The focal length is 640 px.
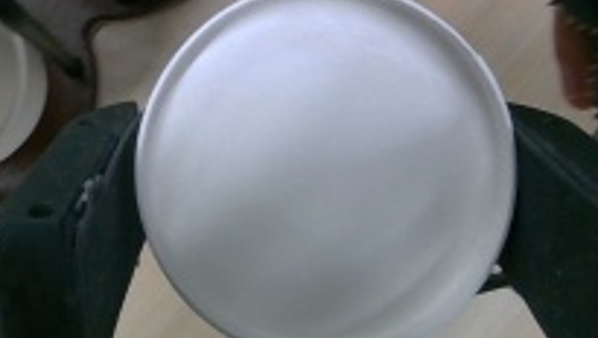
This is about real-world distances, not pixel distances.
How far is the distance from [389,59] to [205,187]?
32 mm

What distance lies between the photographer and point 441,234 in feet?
0.301

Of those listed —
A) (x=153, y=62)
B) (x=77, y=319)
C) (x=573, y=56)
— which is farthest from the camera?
(x=153, y=62)

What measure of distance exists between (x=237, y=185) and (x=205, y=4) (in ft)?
0.675

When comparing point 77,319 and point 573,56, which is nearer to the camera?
point 77,319

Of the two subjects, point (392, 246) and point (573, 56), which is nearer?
point (392, 246)

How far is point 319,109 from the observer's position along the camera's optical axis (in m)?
0.091

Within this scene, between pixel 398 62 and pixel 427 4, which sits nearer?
pixel 398 62

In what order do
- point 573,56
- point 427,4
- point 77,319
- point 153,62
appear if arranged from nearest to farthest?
point 77,319
point 573,56
point 153,62
point 427,4

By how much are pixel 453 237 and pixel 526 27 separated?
10.09 inches

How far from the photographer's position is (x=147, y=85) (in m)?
0.275

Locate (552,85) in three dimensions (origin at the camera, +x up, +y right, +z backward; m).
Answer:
(0.042, 0.126, -0.322)

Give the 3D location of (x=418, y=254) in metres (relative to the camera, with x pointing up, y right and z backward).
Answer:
(-0.012, 0.017, -0.092)

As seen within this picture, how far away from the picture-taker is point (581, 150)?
87 millimetres

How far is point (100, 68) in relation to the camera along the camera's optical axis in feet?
0.883

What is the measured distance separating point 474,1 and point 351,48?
0.242 metres

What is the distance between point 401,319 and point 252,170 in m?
0.029

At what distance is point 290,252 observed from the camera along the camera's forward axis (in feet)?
0.300

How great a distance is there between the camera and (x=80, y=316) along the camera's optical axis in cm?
7.3

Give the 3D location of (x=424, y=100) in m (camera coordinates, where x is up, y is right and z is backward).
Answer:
(0.010, 0.018, -0.091)

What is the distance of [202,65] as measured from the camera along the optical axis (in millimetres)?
91

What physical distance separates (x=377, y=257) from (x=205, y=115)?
0.104ft

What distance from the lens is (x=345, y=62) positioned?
0.091 m
